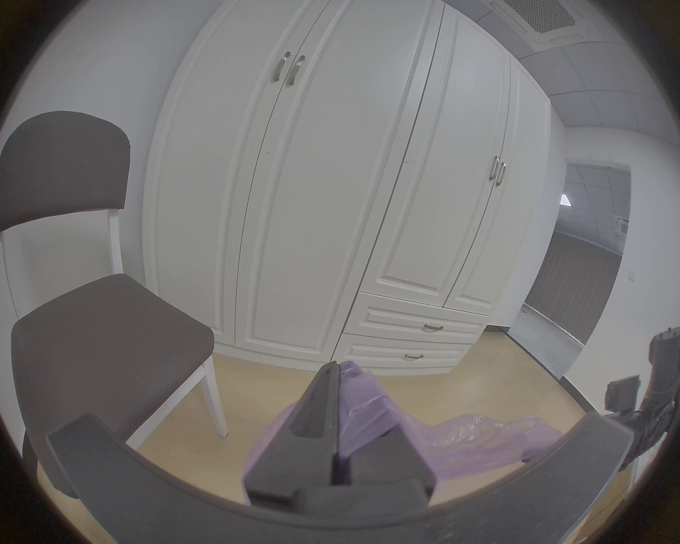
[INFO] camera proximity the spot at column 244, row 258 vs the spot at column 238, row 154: the spot at column 238, row 154
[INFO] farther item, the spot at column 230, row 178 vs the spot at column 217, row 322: the spot at column 217, row 322
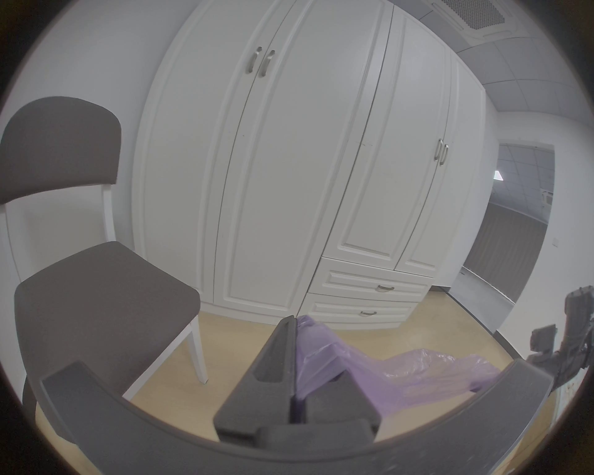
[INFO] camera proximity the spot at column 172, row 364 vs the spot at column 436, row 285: the spot at column 172, row 364
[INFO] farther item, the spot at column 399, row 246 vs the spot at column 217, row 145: the spot at column 399, row 246
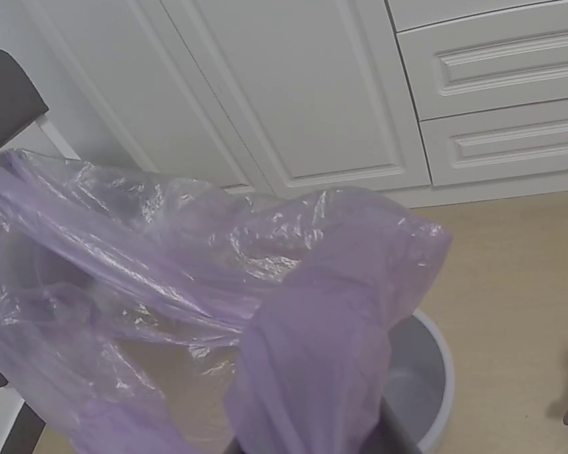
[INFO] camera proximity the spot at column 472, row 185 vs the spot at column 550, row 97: the spot at column 550, row 97
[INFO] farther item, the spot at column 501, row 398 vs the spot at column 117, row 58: the spot at column 117, row 58
